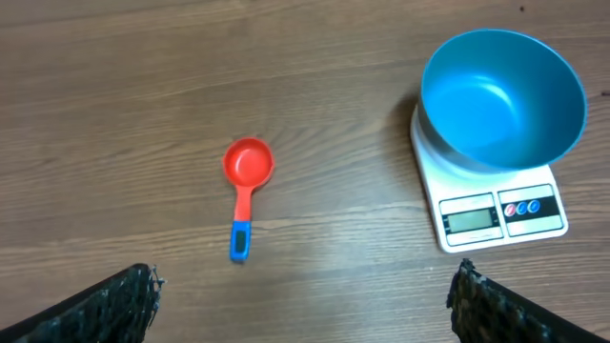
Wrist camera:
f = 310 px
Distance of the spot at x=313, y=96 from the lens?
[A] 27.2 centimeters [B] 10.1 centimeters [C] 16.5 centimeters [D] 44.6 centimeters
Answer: [D]
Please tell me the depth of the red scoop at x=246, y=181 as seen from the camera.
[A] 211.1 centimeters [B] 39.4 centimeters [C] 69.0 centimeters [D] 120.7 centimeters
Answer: [B]
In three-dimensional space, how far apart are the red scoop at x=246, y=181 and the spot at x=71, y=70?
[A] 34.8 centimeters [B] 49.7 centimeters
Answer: [A]
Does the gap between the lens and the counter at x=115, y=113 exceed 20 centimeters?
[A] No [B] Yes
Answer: [B]
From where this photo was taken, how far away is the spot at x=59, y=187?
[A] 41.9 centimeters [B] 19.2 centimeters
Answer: [A]
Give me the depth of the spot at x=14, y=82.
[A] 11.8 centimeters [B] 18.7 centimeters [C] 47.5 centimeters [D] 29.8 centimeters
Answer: [C]
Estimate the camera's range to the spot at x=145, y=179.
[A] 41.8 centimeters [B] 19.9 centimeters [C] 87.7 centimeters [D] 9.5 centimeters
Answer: [A]
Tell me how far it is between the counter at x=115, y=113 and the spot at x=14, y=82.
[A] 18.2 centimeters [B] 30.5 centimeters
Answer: [A]
